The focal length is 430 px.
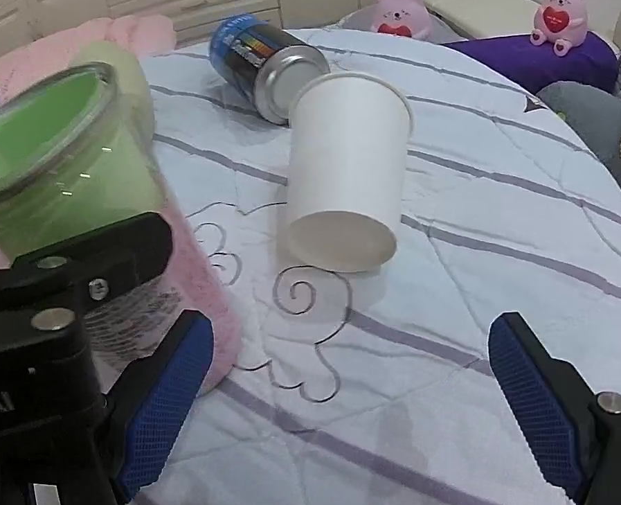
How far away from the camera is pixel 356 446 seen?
158 mm

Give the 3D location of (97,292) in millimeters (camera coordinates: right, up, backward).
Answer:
(-47, -10, -87)

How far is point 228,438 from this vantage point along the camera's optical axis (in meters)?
0.167

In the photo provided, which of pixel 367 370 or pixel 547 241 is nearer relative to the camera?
pixel 367 370

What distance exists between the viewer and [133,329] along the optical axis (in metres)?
0.133

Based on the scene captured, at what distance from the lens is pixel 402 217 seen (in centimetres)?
23.7

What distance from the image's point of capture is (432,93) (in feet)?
1.051

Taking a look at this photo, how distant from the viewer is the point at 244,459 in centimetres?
16.0

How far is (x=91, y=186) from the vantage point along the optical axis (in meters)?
0.099

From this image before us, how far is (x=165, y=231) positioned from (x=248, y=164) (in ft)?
0.586

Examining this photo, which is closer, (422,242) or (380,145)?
(380,145)

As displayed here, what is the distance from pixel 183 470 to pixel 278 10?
202.0cm

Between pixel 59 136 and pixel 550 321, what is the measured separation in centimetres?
20.6

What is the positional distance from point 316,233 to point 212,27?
192.0 centimetres

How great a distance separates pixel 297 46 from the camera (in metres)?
0.279

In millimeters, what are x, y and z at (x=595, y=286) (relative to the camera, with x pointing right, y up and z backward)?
(146, -21, -186)

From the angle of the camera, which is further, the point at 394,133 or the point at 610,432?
the point at 394,133

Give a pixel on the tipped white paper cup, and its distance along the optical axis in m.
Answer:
(347, 172), 0.190 m
